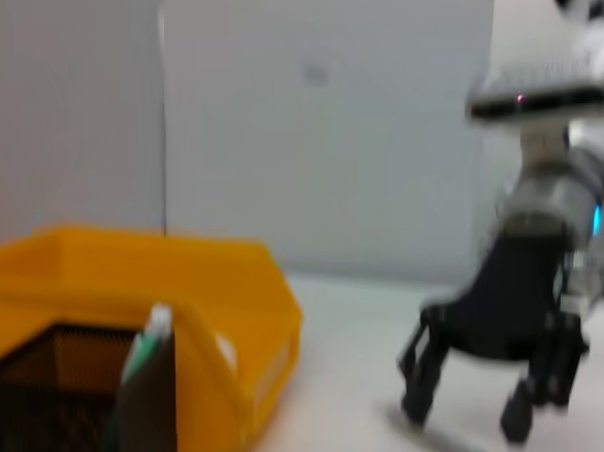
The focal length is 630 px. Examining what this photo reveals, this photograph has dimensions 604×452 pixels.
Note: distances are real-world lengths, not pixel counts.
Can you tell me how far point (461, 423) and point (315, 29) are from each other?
1.629ft

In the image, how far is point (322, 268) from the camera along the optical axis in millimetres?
824

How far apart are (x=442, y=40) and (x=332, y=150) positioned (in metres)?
0.181

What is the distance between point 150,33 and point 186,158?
0.160 m

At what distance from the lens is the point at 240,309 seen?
50.2 centimetres

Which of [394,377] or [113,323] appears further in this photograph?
[394,377]

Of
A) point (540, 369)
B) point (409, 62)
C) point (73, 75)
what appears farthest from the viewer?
point (409, 62)

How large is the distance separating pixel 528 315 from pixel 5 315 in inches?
12.59

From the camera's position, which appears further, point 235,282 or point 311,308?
point 311,308

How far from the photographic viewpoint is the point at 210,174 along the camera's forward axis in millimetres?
820

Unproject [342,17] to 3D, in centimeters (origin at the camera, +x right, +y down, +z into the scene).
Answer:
(4.8, -25.2, 75.8)

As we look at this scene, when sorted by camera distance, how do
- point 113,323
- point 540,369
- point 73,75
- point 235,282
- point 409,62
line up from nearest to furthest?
point 540,369 < point 113,323 < point 235,282 < point 73,75 < point 409,62

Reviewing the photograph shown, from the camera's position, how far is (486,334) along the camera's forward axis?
0.359 metres

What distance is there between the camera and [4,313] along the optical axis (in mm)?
403

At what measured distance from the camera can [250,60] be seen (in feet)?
2.570

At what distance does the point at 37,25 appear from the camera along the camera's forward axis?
562mm

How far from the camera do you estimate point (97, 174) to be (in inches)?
26.44

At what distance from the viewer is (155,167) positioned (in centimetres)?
80.4

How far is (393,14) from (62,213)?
1.440 ft

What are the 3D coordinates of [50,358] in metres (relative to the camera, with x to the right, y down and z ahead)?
(-0.139, 0.073, 0.347)

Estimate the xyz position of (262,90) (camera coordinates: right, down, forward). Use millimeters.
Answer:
(-49, -171, 788)

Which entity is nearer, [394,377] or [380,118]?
[394,377]

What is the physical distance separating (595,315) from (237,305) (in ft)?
1.335
